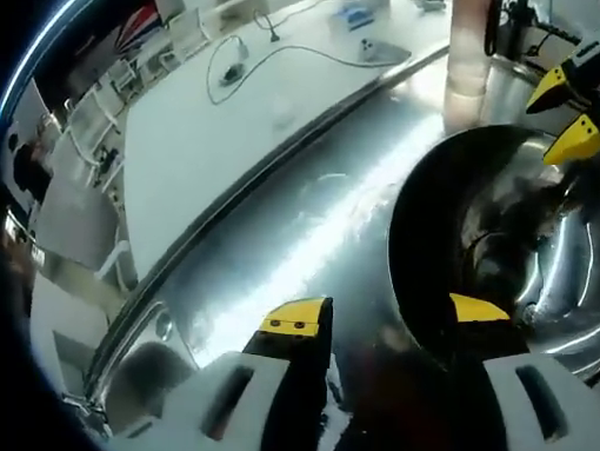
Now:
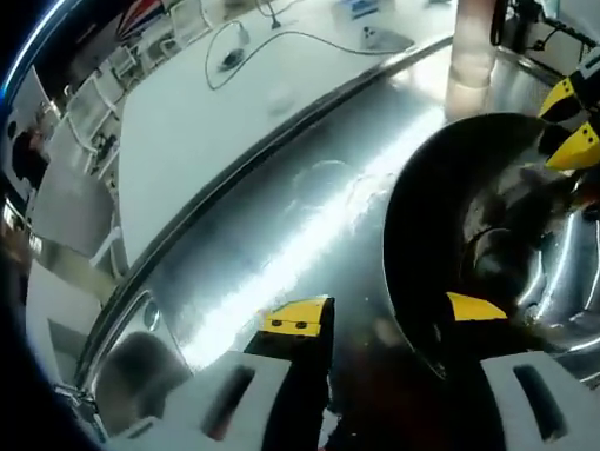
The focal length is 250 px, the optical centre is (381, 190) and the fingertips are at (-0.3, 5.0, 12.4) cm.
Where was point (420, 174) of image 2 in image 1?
[423, 184]
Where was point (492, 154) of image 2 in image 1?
[488, 164]
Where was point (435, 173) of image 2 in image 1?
[435, 185]
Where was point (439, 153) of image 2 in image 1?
[440, 163]
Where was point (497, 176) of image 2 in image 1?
[492, 184]
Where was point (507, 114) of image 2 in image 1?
[501, 126]
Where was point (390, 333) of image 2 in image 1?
[396, 340]
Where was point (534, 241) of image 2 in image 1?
[531, 244]
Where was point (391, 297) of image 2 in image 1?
[398, 302]
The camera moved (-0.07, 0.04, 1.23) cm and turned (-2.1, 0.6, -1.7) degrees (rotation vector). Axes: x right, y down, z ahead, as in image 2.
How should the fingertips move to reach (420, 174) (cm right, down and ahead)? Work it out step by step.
In image 1: (423, 184)
Lens distortion: small
With the camera's turn undone = (423, 184) rotated by (2.1, -0.6, 1.7) degrees = (421, 176)
Disparity in y = 176 − 174 = 2 px, too small to triangulate
Estimated depth ≈ 14.6 cm
Right of the camera = (x − centre x) × depth / focal length = (420 − 381) × 14.6 / 250 = 2.3 cm
Down from the camera = (y − centre y) × depth / focal length = (174 − 190) × 14.6 / 250 = -0.9 cm
From the fingertips = (right, down, depth) − fingertips = (2.3, -0.9, 14.6) − (-0.3, 5.0, 12.4) = (2.6, -5.9, 2.2) cm
If I closed now, would that point be between the fingertips? no
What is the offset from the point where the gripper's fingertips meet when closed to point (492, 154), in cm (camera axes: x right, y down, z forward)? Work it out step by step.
In image 1: (488, 164)
Lens distortion: small
With the camera's turn undone = (488, 164) rotated by (2.1, -0.6, 1.7) degrees = (486, 158)
Disparity in x = 486 − 492 = -6 px, too small to triangulate
Estimated depth ≈ 17.2 cm
Right of the camera ≈ 8.3 cm
Down from the camera ≈ -2.7 cm
From the fingertips = (right, down, depth) − fingertips = (8.3, -2.7, 17.2) − (-0.3, 5.0, 12.4) = (8.6, -7.7, 4.8) cm
If I closed now, would that point be between the fingertips? no
